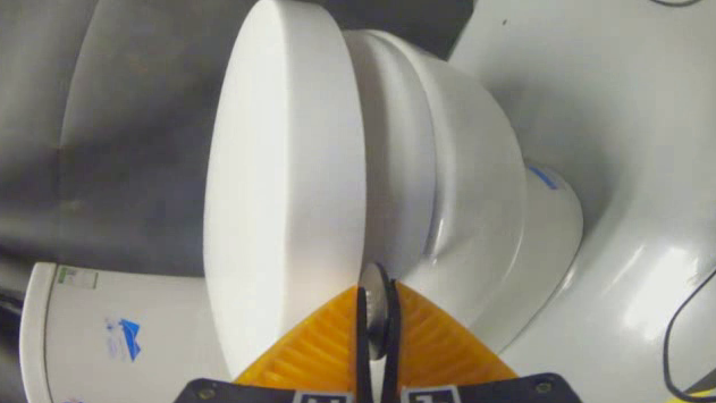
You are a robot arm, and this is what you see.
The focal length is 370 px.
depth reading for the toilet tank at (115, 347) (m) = 0.36
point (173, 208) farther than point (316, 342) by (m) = 0.63
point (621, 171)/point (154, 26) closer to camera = point (621, 171)
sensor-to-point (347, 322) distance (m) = 0.12
